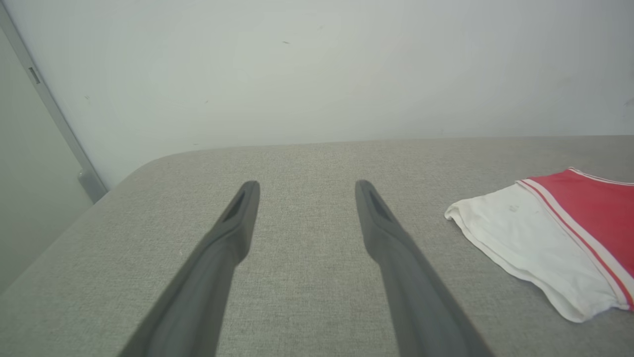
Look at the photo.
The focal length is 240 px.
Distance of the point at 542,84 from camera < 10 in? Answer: No.
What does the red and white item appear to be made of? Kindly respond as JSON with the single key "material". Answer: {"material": "fabric"}
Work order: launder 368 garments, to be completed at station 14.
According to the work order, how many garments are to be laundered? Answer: The work order specifies that 368 garments are to be laundered.
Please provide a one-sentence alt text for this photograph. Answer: Two dark gripper fingers extend over a grey, fabric-like surface with a cloth item at the right and a pale wall behind.
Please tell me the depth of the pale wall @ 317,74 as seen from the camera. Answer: 21.1 in.
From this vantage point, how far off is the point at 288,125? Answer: 23.7 in.
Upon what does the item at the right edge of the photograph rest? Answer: On the grey textured surface
